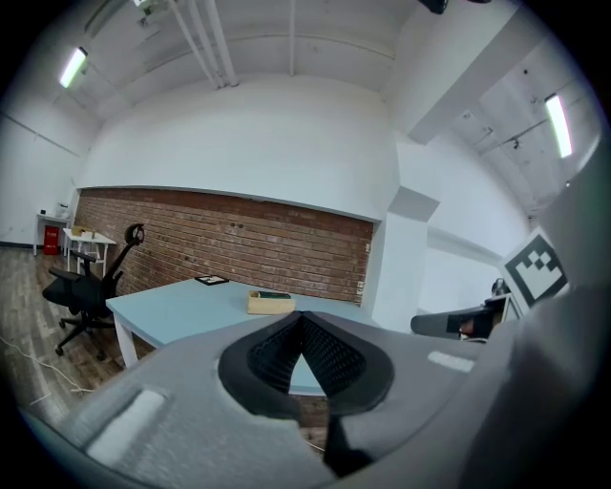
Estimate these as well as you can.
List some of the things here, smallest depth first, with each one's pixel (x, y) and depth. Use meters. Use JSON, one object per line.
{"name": "wooden box", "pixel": [257, 305], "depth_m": 0.617}
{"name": "black framed marker card", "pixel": [209, 280], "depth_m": 0.885}

